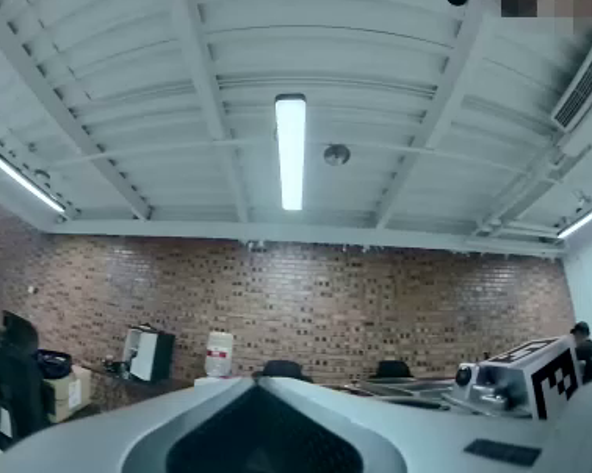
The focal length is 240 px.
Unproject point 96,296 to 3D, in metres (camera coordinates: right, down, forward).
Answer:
(-4.265, 1.252, 3.857)

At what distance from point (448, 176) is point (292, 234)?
2.795 metres

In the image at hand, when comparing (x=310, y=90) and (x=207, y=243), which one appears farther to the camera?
(x=207, y=243)

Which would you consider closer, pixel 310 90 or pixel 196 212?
pixel 310 90

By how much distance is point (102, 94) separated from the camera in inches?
93.99

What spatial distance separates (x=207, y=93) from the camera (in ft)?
7.731

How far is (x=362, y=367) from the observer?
10.934ft

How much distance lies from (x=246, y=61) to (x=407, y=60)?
1.700 meters

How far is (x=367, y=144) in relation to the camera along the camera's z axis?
306.1cm

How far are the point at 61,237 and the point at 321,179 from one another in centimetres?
678.5

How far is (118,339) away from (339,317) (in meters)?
4.183

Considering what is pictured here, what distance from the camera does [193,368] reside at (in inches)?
130.34

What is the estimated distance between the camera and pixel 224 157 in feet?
10.541

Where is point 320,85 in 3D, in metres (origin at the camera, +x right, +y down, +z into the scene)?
(0.310, -1.715, 2.469)

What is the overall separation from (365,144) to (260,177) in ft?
5.569

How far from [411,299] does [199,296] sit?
3738 millimetres

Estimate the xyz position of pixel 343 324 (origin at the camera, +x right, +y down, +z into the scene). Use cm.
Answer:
(80.1, 142.5, 366.0)

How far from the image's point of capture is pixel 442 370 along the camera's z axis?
322.7cm

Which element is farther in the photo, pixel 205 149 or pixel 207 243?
pixel 207 243

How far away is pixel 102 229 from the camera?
14.979 feet

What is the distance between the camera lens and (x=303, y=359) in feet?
11.178
